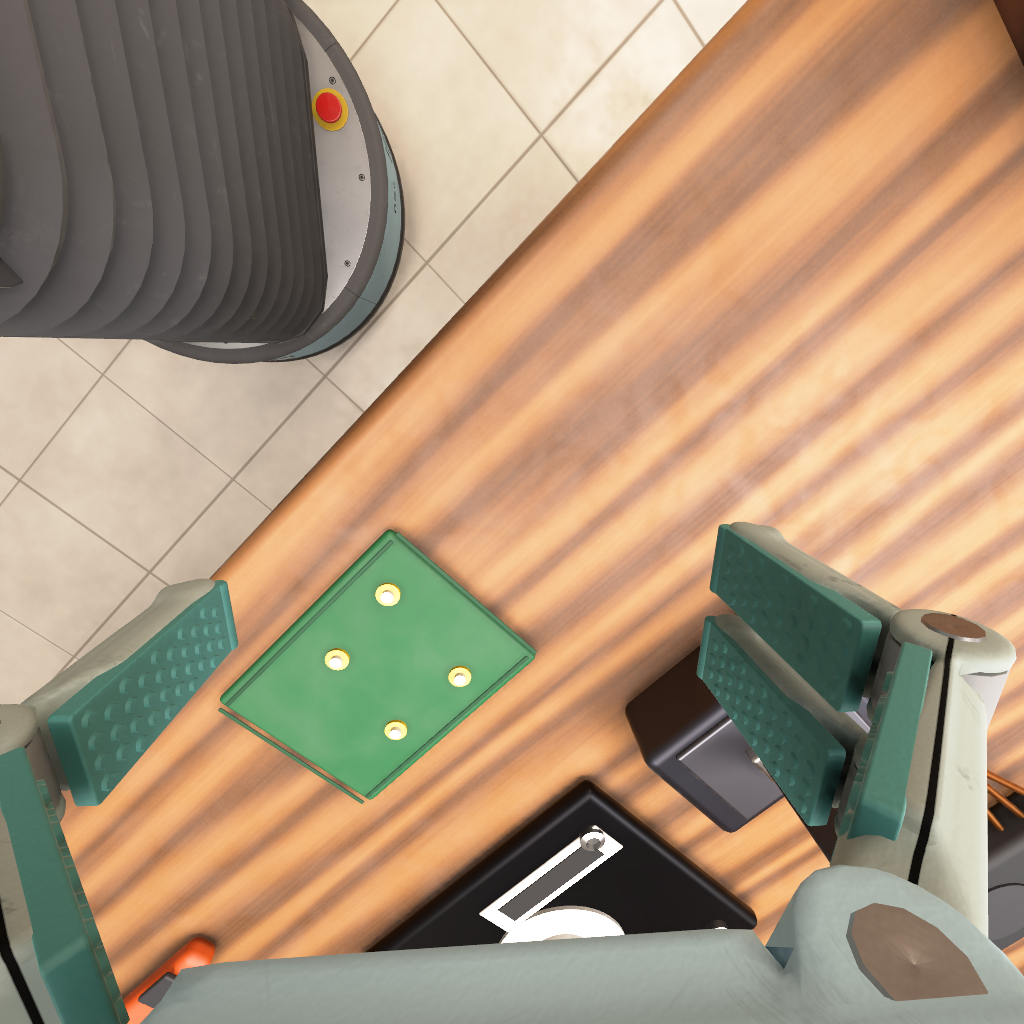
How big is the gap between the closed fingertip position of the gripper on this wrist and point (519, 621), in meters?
0.231

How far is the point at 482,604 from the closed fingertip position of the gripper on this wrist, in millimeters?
212

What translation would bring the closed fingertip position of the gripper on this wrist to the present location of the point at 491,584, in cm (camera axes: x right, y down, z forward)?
(-0.5, 2.6, 21.4)

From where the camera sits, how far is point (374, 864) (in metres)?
0.416

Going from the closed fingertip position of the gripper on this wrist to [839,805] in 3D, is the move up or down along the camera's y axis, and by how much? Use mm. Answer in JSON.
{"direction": "down", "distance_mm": 31}

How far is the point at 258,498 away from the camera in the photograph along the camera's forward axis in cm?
107.0

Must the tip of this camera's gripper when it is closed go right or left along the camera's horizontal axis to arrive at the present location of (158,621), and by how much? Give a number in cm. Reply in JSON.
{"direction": "left", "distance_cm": 6.3}

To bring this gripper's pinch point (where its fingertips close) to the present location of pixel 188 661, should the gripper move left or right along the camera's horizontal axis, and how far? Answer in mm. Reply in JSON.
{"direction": "left", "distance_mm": 60}

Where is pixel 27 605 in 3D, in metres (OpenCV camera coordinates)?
(-1.082, 0.209, 1.111)

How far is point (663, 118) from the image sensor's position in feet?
0.864

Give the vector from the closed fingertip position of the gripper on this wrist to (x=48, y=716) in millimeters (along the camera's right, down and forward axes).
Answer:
(-65, 8, -48)

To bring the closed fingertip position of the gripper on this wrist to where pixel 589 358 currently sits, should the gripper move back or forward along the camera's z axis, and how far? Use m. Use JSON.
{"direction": "forward", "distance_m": 0.171}

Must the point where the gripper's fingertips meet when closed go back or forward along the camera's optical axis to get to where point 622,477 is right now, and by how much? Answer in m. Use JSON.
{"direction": "forward", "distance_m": 0.196}

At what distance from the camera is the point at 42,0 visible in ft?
0.851

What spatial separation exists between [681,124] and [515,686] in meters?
0.362

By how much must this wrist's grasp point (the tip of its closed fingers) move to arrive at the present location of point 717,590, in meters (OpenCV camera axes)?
(0.061, -0.004, -0.002)

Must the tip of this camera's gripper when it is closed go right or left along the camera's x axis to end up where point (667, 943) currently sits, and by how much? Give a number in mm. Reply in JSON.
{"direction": "right", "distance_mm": 21}

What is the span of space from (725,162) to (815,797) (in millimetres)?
308

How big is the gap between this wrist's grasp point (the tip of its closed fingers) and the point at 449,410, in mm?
197

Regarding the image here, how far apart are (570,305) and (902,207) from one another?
197 mm
